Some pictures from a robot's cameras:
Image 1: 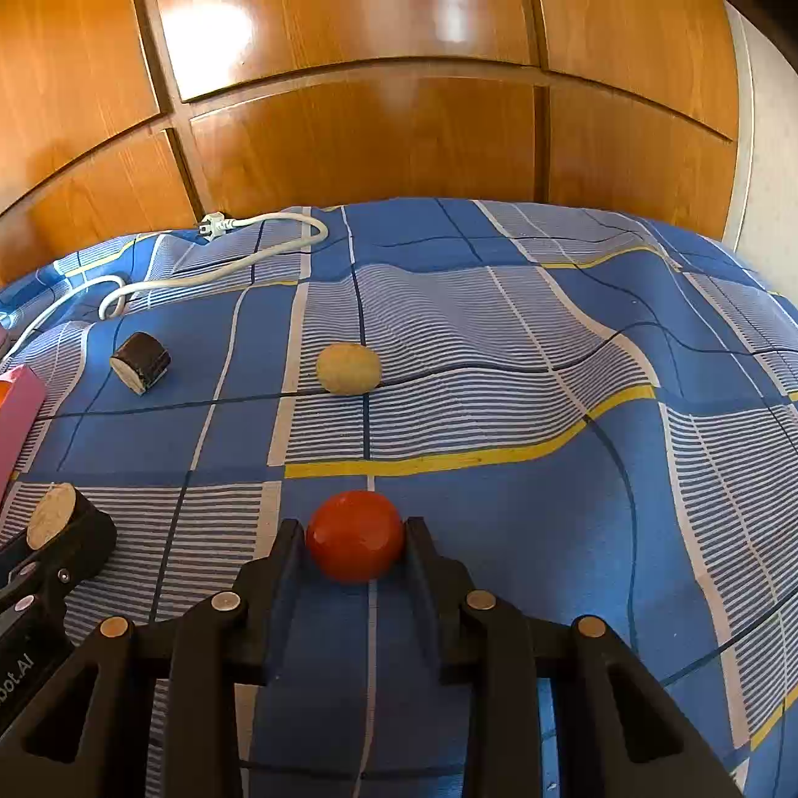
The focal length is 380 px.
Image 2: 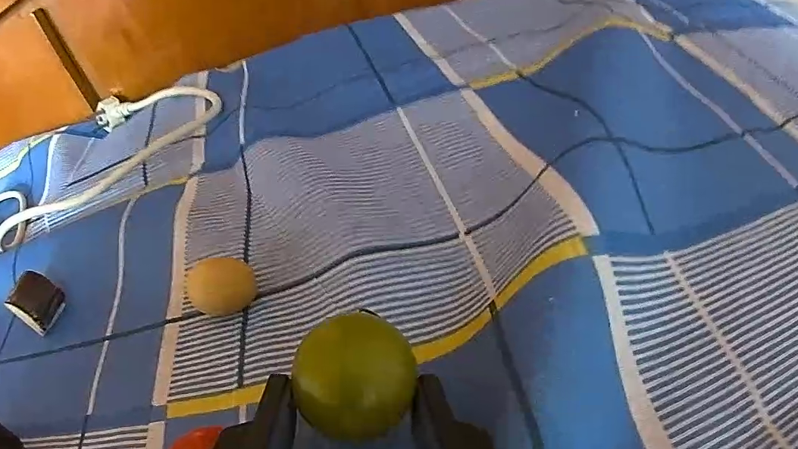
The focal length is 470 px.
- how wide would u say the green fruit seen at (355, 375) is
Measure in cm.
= 3.2
